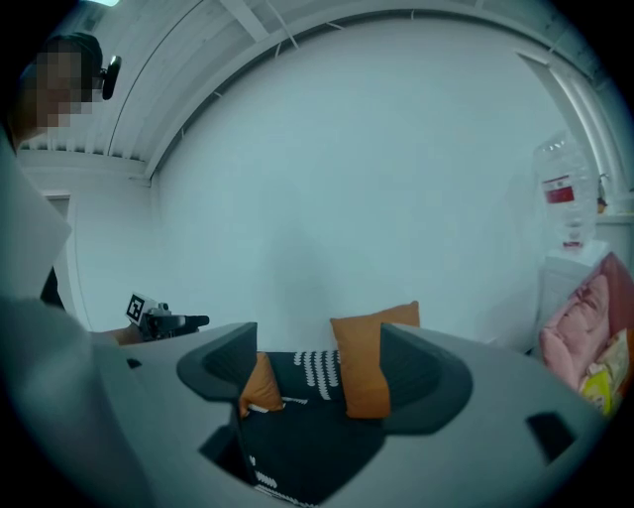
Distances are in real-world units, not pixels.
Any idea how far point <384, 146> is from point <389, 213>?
30.2 centimeters
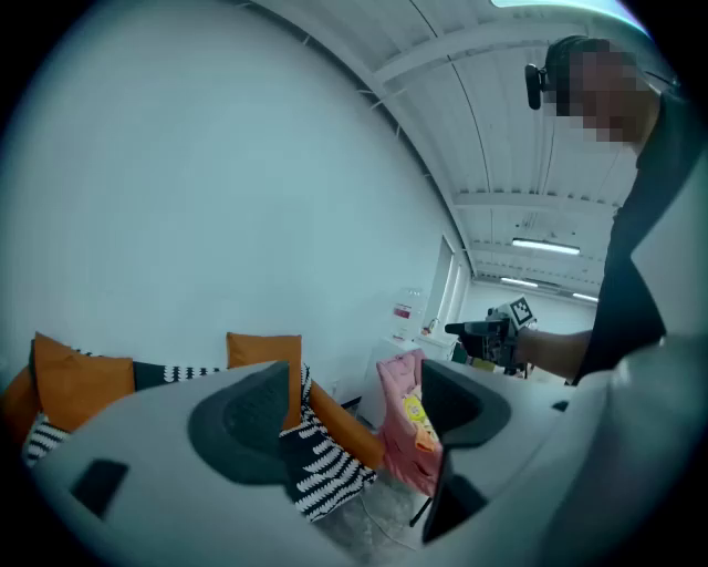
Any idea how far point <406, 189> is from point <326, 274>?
121.9 centimeters
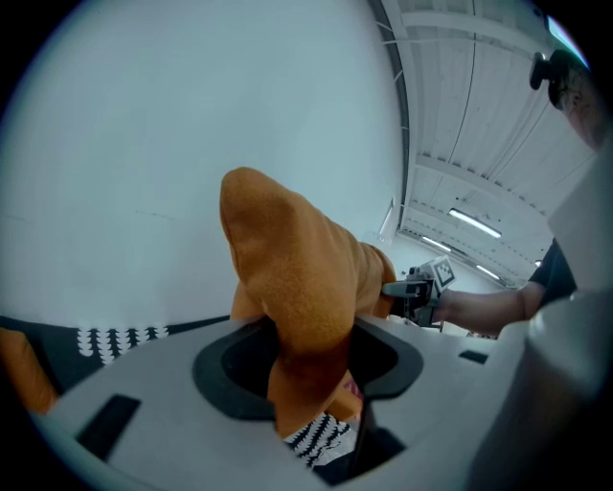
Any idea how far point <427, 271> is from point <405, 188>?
325.7 centimeters
